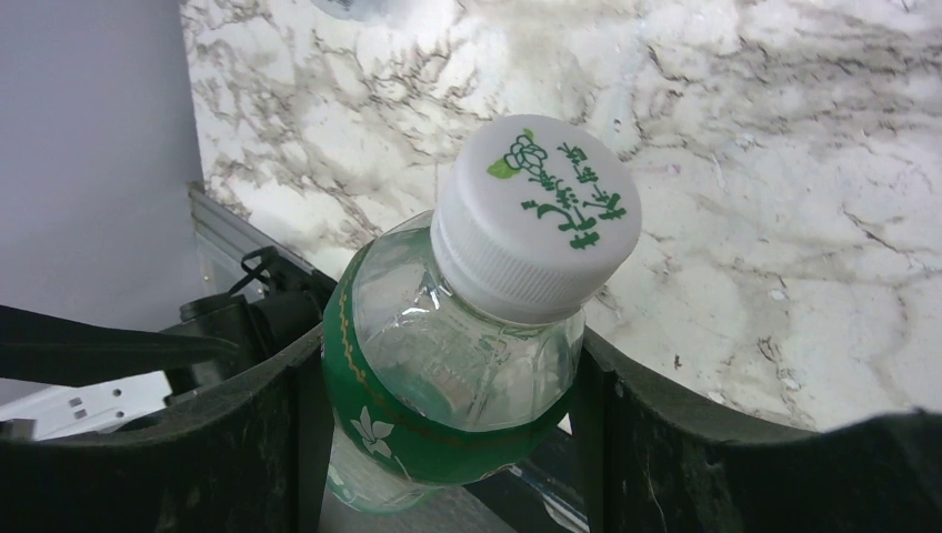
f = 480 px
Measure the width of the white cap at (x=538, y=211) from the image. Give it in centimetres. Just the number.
3.2
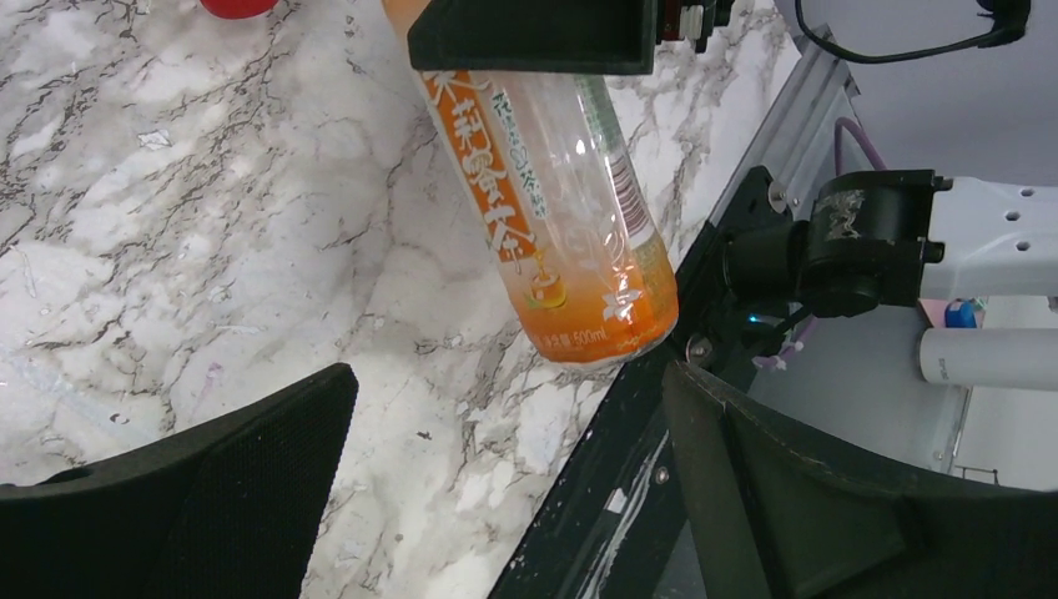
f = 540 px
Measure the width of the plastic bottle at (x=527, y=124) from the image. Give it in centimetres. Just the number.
5.8
